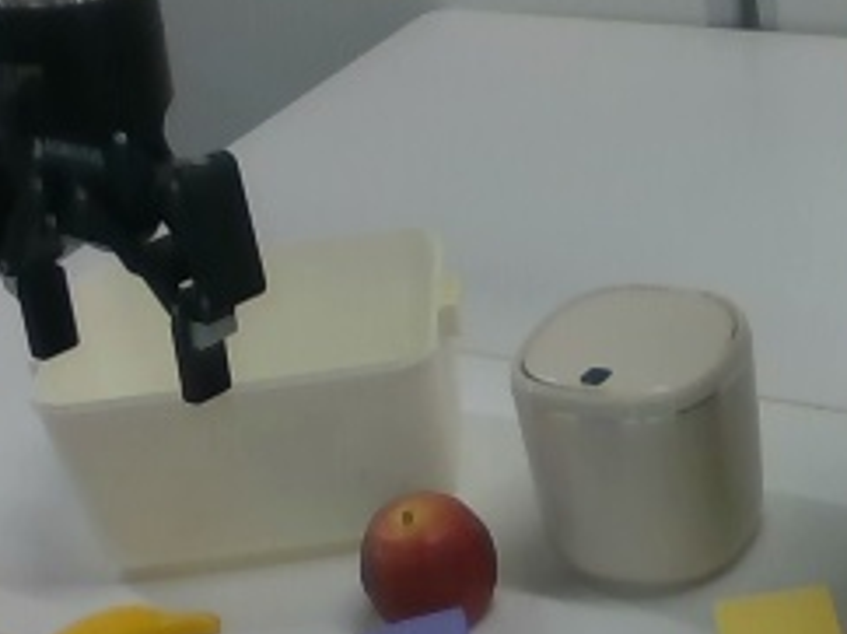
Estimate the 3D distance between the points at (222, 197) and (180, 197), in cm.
1.7
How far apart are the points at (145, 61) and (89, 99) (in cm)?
2.8
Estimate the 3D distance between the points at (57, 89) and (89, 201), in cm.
4.9
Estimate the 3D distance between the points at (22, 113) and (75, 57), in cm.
3.1
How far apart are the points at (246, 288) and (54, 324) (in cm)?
12.2
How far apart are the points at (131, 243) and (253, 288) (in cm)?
5.0
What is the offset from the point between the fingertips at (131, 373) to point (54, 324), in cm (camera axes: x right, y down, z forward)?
-3.7, -2.2, 1.5
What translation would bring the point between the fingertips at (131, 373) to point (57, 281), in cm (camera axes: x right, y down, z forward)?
-3.4, -3.9, 1.2
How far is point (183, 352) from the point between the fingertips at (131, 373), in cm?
5.5
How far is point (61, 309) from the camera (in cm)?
90.9
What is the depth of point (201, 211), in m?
0.809
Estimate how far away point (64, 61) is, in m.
0.793
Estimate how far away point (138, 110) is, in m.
0.814
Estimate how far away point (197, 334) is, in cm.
84.5
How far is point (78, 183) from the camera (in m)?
0.827
